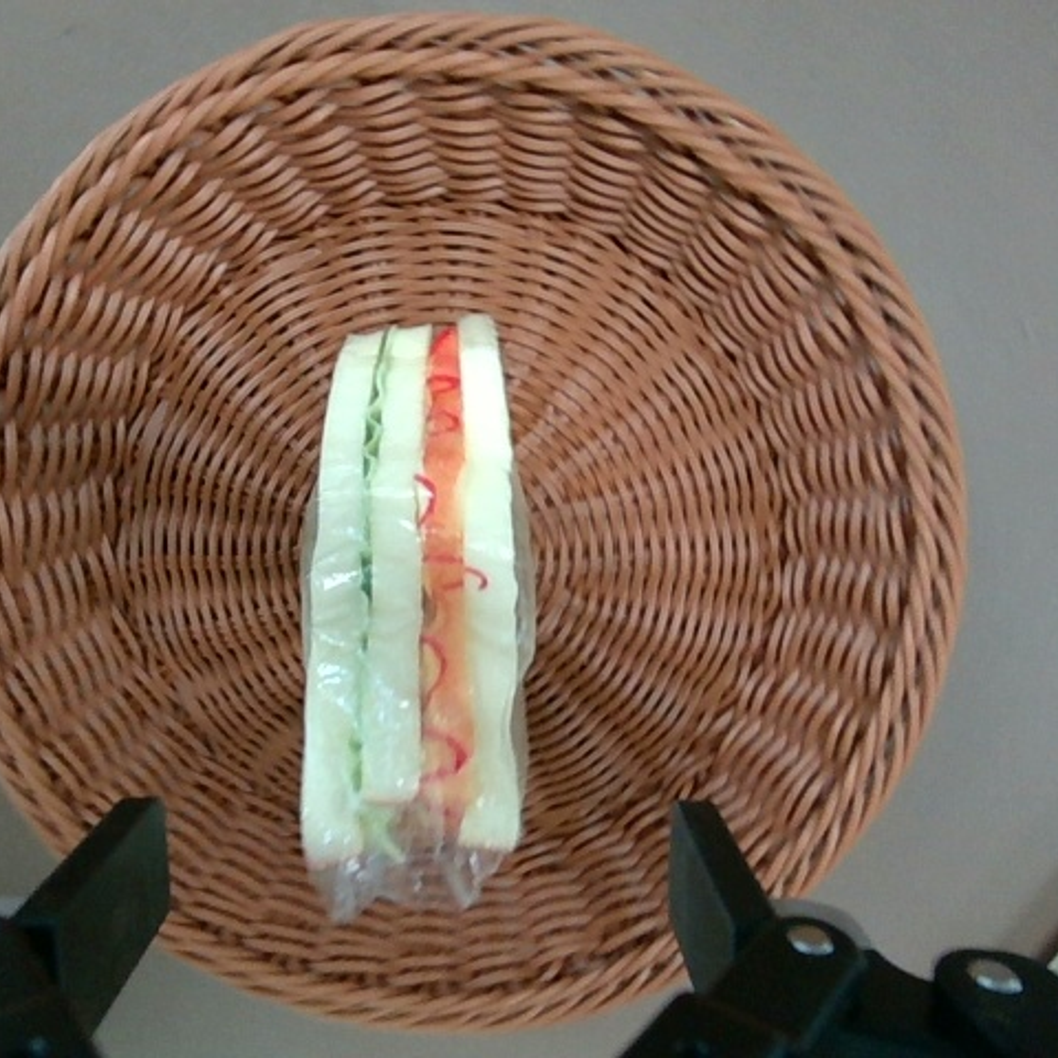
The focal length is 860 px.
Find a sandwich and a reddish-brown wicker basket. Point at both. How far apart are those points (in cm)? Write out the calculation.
Sandwich: at (413, 600), depth ≈ 20.0 cm
Reddish-brown wicker basket: at (724, 444), depth ≈ 27.5 cm
Offset in the image plane ≈ 10.4 cm
Depth offset = 27.5 − 20.0 = 7.5 cm
Total distance = √(offset in the image plane² + depth offset²) = √(10.4² + 7.5²) = 12.8 cm
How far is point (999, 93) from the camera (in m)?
0.267
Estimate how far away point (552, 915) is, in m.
0.282
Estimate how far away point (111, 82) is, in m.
0.266
